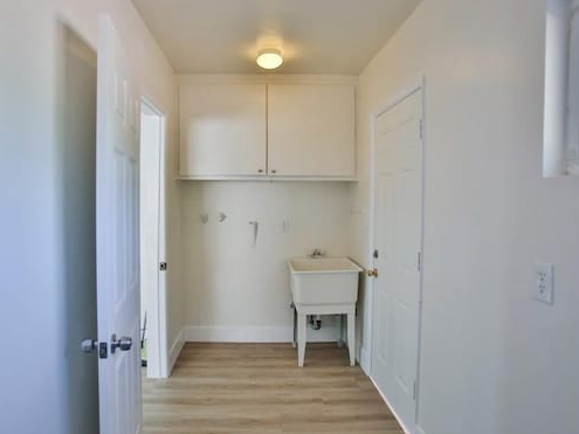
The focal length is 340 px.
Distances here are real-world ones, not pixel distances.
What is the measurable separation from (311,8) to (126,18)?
3.41 ft

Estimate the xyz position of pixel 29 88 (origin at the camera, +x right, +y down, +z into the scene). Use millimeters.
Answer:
(-789, -390, 960)

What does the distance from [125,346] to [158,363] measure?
159 cm

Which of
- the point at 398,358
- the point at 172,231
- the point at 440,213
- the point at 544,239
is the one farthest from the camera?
the point at 172,231

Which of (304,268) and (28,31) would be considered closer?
(28,31)

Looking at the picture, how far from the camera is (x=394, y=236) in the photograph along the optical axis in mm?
2356

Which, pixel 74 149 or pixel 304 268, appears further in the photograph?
pixel 304 268

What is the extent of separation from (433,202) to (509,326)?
72cm

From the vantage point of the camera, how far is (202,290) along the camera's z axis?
3297 millimetres

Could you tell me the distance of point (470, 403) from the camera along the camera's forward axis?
1511 mm

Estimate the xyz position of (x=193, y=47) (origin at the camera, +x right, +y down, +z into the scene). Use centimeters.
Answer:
(-72, -126, 243)

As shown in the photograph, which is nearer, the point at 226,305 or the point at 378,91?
the point at 378,91

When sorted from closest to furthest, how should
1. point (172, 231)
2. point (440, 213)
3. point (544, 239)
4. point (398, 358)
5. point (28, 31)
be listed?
point (28, 31)
point (544, 239)
point (440, 213)
point (398, 358)
point (172, 231)

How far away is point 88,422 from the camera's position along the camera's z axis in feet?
4.42

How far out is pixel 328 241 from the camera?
3.42m

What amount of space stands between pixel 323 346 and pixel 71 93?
294cm

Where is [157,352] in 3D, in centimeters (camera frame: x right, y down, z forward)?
(-105, 107, 260)

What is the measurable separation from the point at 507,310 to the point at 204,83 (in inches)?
109

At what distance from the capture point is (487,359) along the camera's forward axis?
1407 millimetres

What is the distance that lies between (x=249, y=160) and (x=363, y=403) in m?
2.10

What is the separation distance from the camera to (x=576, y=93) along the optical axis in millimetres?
1094

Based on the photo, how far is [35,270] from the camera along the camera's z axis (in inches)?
39.0

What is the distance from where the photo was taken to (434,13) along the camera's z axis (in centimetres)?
180
